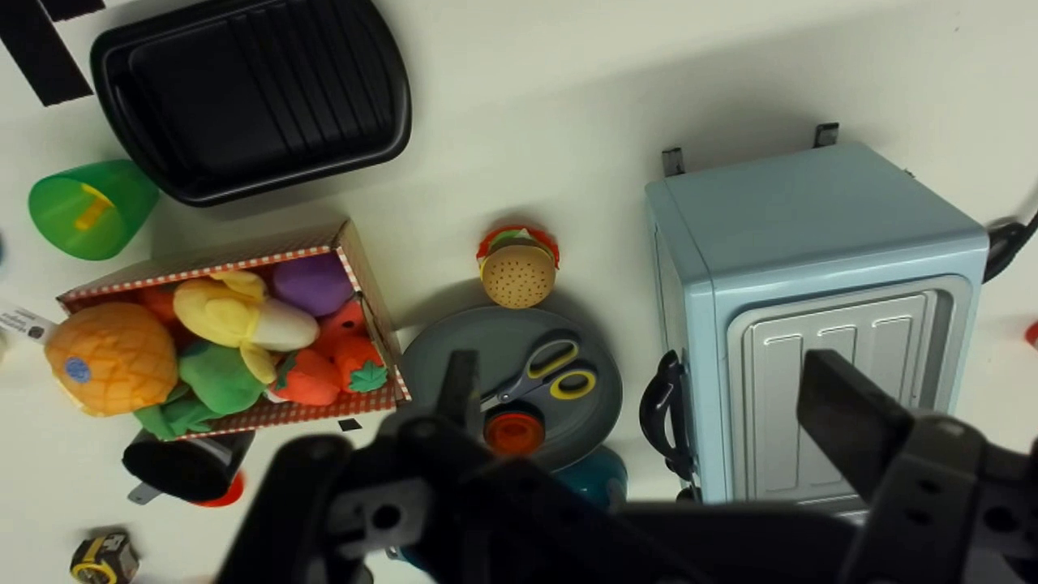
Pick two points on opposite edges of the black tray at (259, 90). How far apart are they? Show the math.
True span ≈ 25.4 cm
Edge pixels: (111, 127), (401, 55)
Span in the image = sqrt((401 - 111)^2 + (127 - 55)^2) = 299 px
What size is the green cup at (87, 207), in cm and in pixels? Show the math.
True span ≈ 9.6 cm
Edge pixels: (50, 243), (135, 164)
Span in the image = sqrt((135 - 50)^2 + (243 - 164)^2) = 116 px
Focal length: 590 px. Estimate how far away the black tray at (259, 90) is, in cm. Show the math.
Depth = focal length * true span / span in the image = 590 * 25.4 / 299 = 50.1 cm
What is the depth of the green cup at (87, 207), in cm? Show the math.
Depth = focal length * true span / span in the image = 590 * 9.6 / 116 = 48.8 cm
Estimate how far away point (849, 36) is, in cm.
48.9
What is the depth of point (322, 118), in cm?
52.2
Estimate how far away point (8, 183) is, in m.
0.563
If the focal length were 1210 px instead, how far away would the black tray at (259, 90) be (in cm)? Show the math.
Depth = focal length * true span / span in the image = 1210 * 25.4 / 299 = 102.8 cm
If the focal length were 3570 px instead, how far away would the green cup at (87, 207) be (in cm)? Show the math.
Depth = focal length * true span / span in the image = 3570 * 9.6 / 116 = 295.4 cm
